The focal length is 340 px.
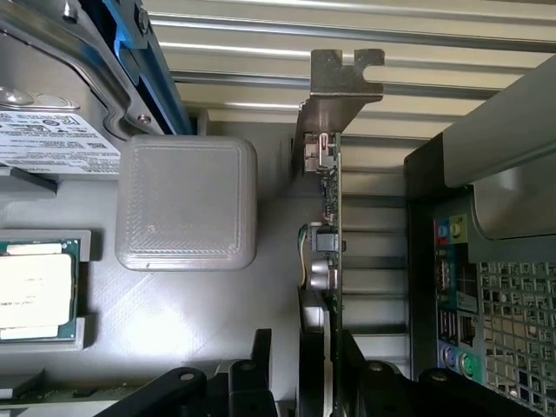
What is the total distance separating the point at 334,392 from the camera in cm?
12.6

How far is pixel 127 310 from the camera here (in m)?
0.195

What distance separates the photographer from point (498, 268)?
151 mm

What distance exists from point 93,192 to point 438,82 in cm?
24.0

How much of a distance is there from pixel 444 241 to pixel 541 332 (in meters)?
0.072

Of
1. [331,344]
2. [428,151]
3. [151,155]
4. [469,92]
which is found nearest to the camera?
[151,155]

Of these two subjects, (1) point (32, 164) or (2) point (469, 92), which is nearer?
(1) point (32, 164)

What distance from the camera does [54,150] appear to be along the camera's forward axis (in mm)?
144

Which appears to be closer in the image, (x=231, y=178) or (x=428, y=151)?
(x=231, y=178)

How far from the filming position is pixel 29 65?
8.5 centimetres

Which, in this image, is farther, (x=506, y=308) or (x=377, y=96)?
(x=506, y=308)

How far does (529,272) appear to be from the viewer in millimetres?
134

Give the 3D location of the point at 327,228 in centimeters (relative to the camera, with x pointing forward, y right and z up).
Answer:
(13.8, 2.0, -0.6)

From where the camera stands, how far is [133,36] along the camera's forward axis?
0.085 meters

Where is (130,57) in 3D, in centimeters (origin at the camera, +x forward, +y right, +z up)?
(9.0, -3.9, 4.1)

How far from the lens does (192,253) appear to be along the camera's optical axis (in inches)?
2.65

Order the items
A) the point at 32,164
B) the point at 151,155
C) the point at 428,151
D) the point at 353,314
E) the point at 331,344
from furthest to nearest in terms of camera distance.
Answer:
the point at 353,314 → the point at 428,151 → the point at 32,164 → the point at 331,344 → the point at 151,155

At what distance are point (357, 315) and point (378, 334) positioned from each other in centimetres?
1.7

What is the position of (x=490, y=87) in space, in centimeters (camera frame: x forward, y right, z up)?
(24.2, 15.3, 9.0)

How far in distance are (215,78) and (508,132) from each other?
17.3cm

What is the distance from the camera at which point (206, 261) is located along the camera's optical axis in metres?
0.068

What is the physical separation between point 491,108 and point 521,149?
0.026m

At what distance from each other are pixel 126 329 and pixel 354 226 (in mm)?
149
